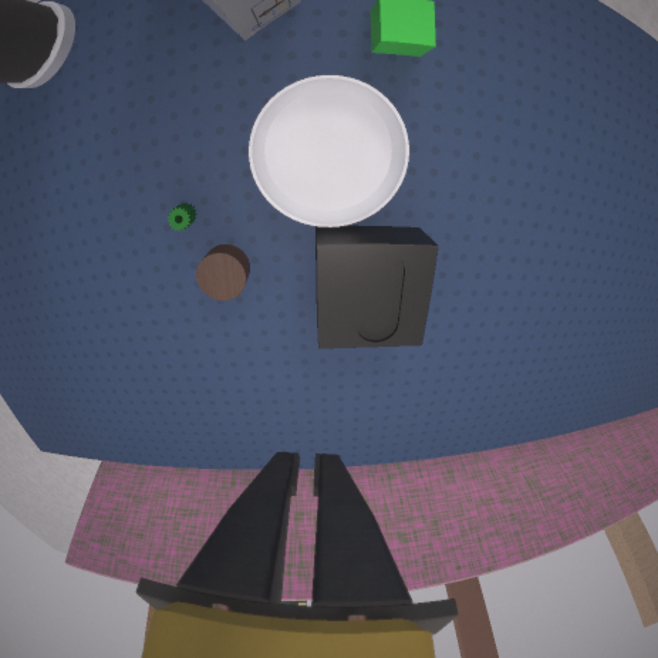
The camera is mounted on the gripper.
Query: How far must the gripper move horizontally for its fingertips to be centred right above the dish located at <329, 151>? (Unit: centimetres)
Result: 11 cm.
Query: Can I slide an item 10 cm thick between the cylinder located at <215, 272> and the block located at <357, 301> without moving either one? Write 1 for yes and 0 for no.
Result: 0
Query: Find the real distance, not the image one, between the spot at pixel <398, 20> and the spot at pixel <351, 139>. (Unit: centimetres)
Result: 11 cm.
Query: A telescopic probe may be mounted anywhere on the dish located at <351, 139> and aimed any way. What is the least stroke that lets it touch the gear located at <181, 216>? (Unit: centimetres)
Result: 6 cm.
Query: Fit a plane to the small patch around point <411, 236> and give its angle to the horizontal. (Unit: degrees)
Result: 90 deg.
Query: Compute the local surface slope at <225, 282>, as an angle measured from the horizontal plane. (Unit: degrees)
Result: 0 deg.
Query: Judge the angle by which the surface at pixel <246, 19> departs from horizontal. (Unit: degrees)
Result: 90 deg.
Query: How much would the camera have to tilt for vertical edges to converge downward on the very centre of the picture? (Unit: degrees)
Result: 33 deg.
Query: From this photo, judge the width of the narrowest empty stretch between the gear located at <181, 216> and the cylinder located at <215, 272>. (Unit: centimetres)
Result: 3 cm.
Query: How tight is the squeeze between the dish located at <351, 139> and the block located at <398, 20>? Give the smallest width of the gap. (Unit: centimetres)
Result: 3 cm.
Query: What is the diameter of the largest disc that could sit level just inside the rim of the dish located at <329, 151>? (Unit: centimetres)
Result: 12 cm.
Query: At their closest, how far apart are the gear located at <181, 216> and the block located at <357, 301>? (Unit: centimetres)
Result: 11 cm.
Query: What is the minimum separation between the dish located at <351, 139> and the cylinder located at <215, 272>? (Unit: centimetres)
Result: 5 cm.
